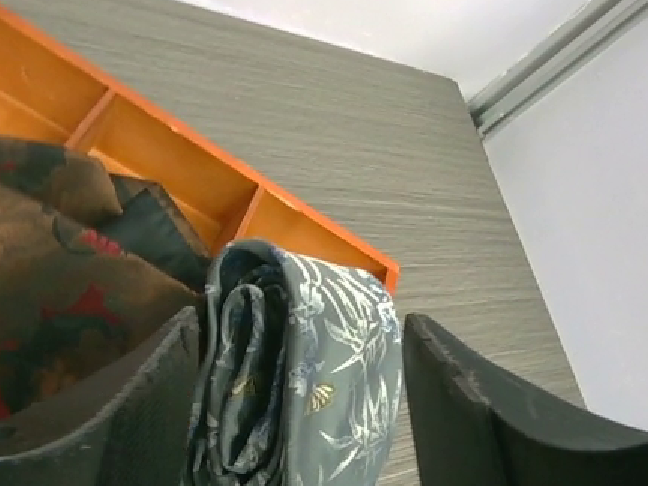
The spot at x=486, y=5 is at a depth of 48.2 centimeters.
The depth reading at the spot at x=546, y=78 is 54.4 centimeters.
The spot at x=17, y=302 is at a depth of 15.1 centimeters.
